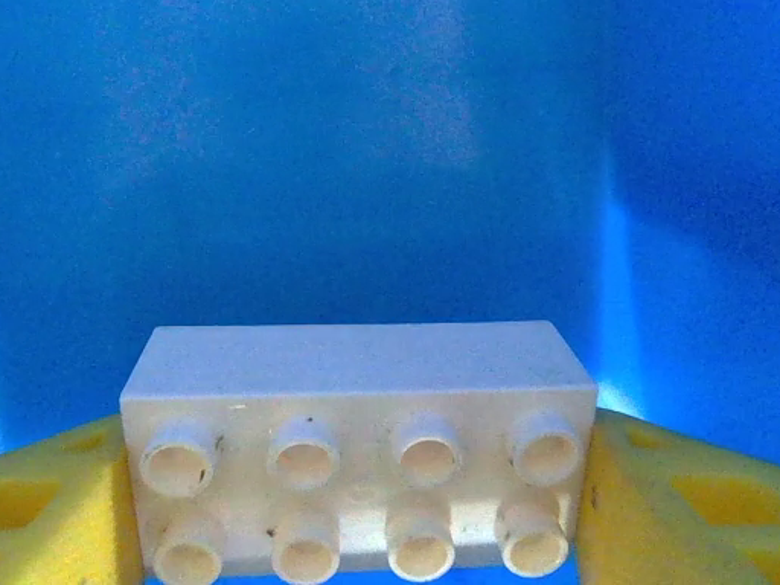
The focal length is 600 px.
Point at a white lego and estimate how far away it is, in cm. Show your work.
Pixel: (300, 454)
Endpoints: (129, 458), (586, 450)
Span in the image = √((586 - 129)² + (458 - 450)²) = 457 px
Real span ≈ 6.2 cm
Distance from the camera = focal length · real span / span in the image = 600 · 6.2 / 457 = 8.1 cm
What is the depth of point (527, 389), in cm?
8.0
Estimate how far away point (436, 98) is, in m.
0.110
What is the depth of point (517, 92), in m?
0.111
